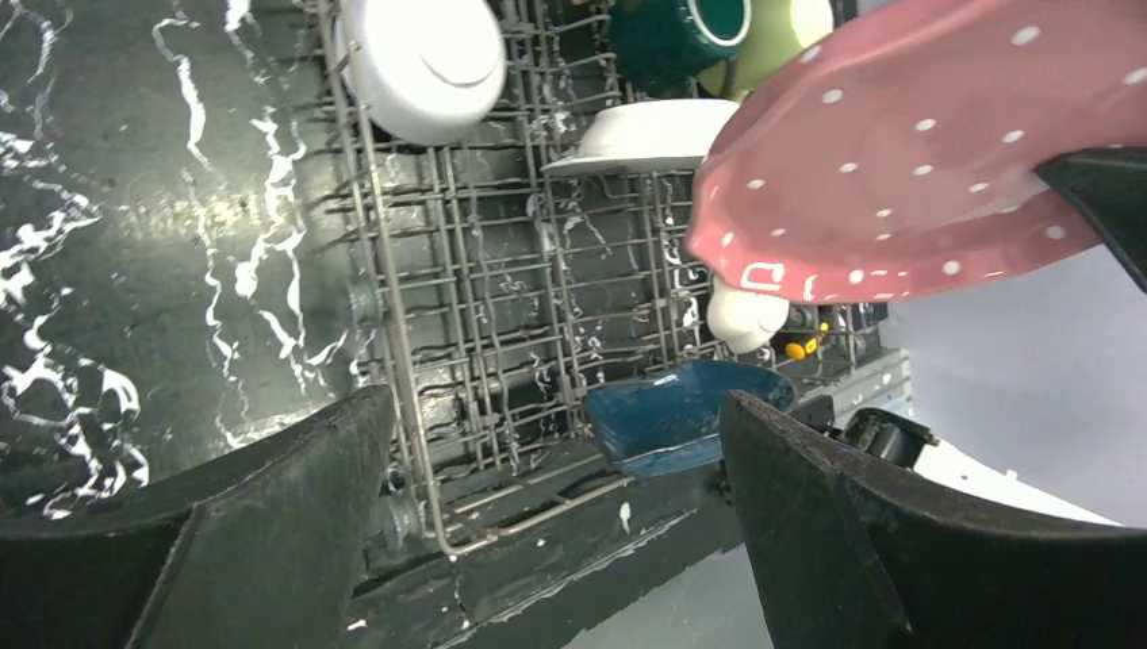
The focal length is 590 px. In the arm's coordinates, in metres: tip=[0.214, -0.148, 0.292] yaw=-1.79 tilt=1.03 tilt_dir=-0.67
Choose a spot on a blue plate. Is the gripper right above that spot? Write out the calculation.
Blue plate: at (655, 413)
Going straight down, the gripper lands at: (304, 358)
Error right in the image ≈ 0.238 m
Error up in the image ≈ -0.044 m
Image right, in the arm's axes = (cos(yaw), sin(yaw)) = (cos(-1.79), sin(-1.79)) = (-0.217, -0.976)
Image up, in the arm's axes = (-sin(yaw), cos(yaw)) = (0.976, -0.217)
Move = error right · image right + error up · image up = 0.238 · (-0.217, -0.976) + (-0.044) · (0.976, -0.217) = (-0.095, -0.223) m
New position = tip + move = (0.214, -0.148) + (-0.095, -0.223) = (0.119, -0.371) m
Distance to move = √((-0.095)² + (-0.223)²) = 0.242 m
Lined up (within 0.02 m)? 0.242 ≥ 0.02, so no
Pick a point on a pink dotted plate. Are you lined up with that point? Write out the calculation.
Pink dotted plate: at (874, 199)
Going straight down, the gripper lands at: (304, 358)
Error right in the image ≈ 0.140 m
Error up in the image ≈ 0.068 m
Image right, in the arm's axes = (cos(yaw), sin(yaw)) = (cos(-1.79), sin(-1.79)) = (-0.217, -0.976)
Image up, in the arm's axes = (-sin(yaw), cos(yaw)) = (0.976, -0.217)
Move = error right · image right + error up · image up = 0.140 · (-0.217, -0.976) + 0.068 · (0.976, -0.217) = (0.036, -0.151) m
New position = tip + move = (0.214, -0.148) + (0.036, -0.151) = (0.250, -0.299) m
Distance to move = √(0.036² + (-0.151)²) = 0.155 m
Lined up (within 0.02 m)? 0.155 ≥ 0.02, so no
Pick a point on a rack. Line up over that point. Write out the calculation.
Rack: at (528, 298)
Going straight down, the gripper lands at: (304, 358)
Error right in the image ≈ 0.165 m
Error up in the image ≈ 0.044 m
Image right, in the arm's axes = (cos(yaw), sin(yaw)) = (cos(-1.79), sin(-1.79)) = (-0.217, -0.976)
Image up, in the arm's axes = (-sin(yaw), cos(yaw)) = (0.976, -0.217)
Move = error right · image right + error up · image up = 0.165 · (-0.217, -0.976) + 0.044 · (0.976, -0.217) = (0.007, -0.171) m
New position = tip + move = (0.214, -0.148) + (0.007, -0.171) = (0.221, -0.319) m
Distance to move = √(0.007² + (-0.171)²) = 0.171 m
Lined up before the move (within 0.02 m)? 0.171 ≥ 0.02, so no
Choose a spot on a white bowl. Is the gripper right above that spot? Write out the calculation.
White bowl: at (432, 54)
Going straight down, the gripper lands at: (304, 358)
Error right in the image ≈ 0.054 m
Error up in the image ≈ 0.181 m
Image right, in the arm's axes = (cos(yaw), sin(yaw)) = (cos(-1.79), sin(-1.79)) = (-0.217, -0.976)
Image up, in the arm's axes = (-sin(yaw), cos(yaw)) = (0.976, -0.217)
Move = error right · image right + error up · image up = 0.054 · (-0.217, -0.976) + 0.181 · (0.976, -0.217) = (0.165, -0.092) m
New position = tip + move = (0.214, -0.148) + (0.165, -0.092) = (0.379, -0.240) m
Distance to move = √(0.165² + (-0.092)²) = 0.189 m
Lined up (within 0.02 m)? 0.189 ≥ 0.02, so no
